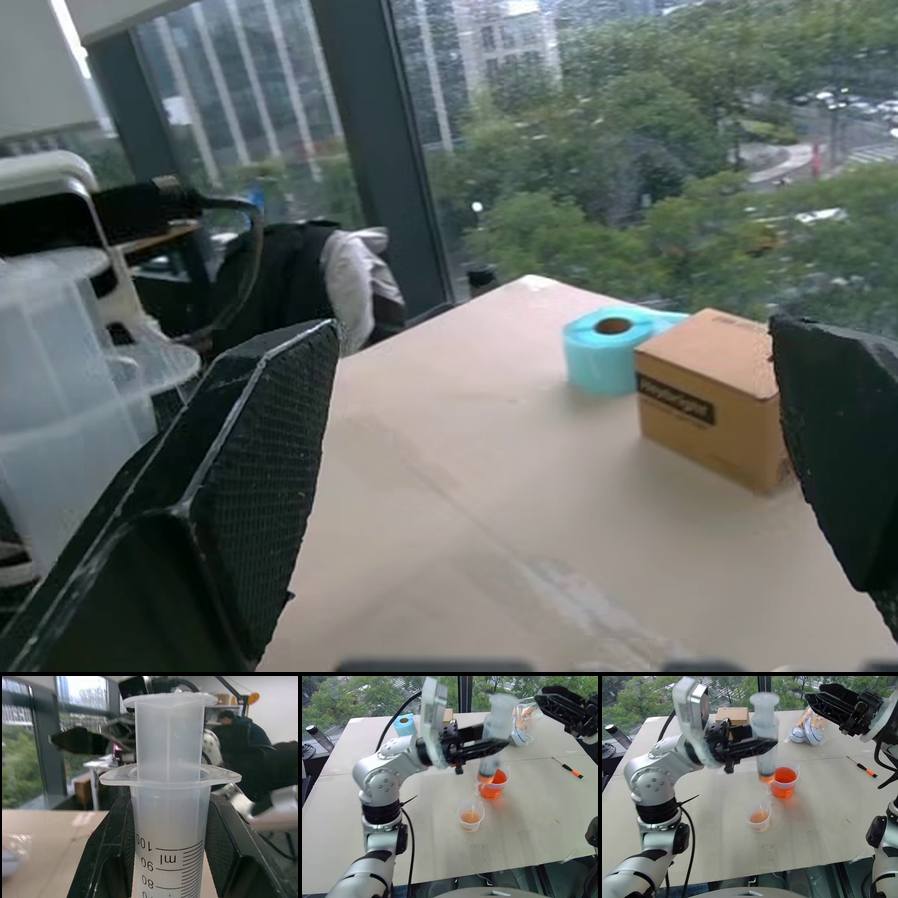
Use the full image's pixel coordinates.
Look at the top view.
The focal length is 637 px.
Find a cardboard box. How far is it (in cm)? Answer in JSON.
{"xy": [712, 396], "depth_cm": 46.6}
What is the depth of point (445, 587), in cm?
44.6
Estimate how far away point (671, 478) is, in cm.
49.7
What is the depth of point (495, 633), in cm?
40.4
